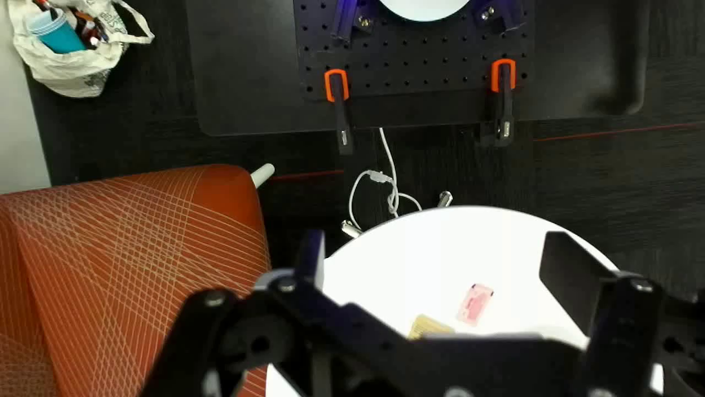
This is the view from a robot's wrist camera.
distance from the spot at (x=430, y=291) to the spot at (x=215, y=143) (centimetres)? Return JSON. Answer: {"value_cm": 96.0}
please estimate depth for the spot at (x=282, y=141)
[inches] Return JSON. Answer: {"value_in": 51.3}
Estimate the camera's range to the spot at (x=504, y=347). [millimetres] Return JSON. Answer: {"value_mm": 93}
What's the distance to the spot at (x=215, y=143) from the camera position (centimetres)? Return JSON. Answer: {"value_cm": 130.4}
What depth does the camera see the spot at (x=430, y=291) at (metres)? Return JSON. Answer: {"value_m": 0.594}
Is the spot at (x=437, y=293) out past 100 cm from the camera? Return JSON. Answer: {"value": false}
